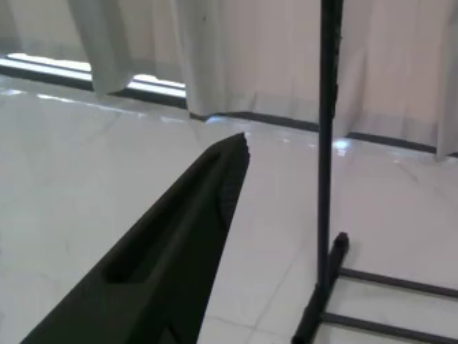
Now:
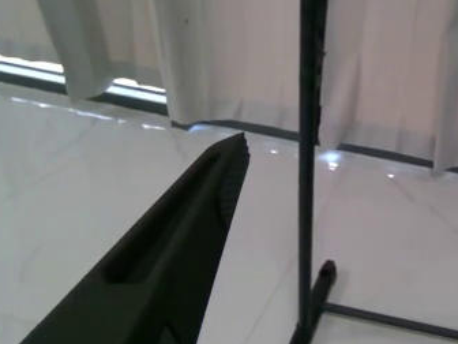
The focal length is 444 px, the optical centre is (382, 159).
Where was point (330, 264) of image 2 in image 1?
[343, 235]
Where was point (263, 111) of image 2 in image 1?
[276, 102]
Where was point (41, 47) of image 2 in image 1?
[66, 46]
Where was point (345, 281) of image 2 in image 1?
[357, 251]
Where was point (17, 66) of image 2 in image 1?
[43, 65]
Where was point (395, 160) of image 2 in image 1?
[401, 146]
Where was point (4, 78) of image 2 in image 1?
[32, 76]
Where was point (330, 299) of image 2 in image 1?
[344, 265]
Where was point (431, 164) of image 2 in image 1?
[434, 150]
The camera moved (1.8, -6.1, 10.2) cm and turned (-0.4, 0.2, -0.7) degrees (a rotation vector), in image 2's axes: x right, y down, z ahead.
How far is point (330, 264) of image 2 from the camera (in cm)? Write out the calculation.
In image 1: (343, 235)
Lens distortion: small
With the camera's turn undone = (343, 235) rotated by (0.4, -0.2, 0.7) degrees = (341, 231)
Disparity in y = 231 - 264 = -33 px
Pixels from centre = 231 - 159 = 72 px
Depth = (focal length · move down - pixels from centre · move ahead) / disparity = (444 · (-6.1) - 72 · 10.2) / (-33) = (-2708.4 - 734.4) / (-33) = -3442.8 / (-33) = 104.3 cm
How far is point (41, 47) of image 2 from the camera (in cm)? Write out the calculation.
In image 1: (66, 46)
Lens distortion: too large to triangulate
Depth ≈ 161.2 cm
